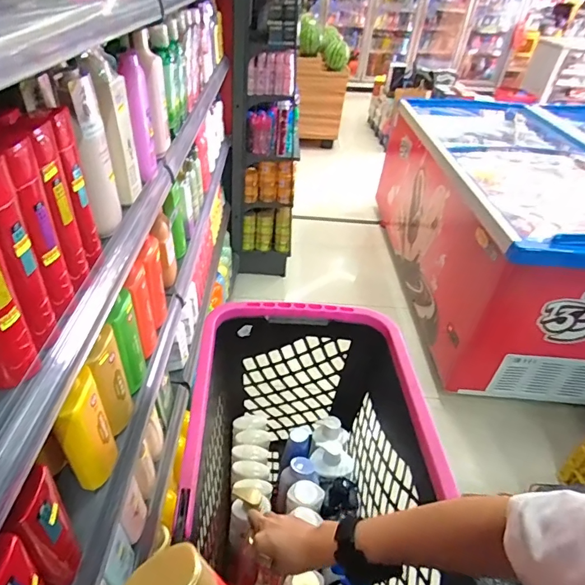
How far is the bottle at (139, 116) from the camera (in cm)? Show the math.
Endpoints: (127, 50), (153, 177)
Physical size ~ 22.5 cm
Size in the image = sqrt((153 - 127)**2 + (177 - 50)**2) = 130 px
Focal length ~ 420 px
Depth = focal length * physical size / size in the image = 420 * 22.5 / 130 = 72.7 cm
